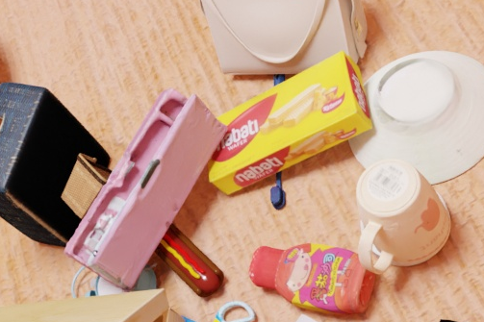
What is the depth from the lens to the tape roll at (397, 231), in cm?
96.0
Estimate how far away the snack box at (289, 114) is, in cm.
103.5
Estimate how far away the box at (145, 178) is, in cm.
101.3
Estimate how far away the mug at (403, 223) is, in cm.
89.9
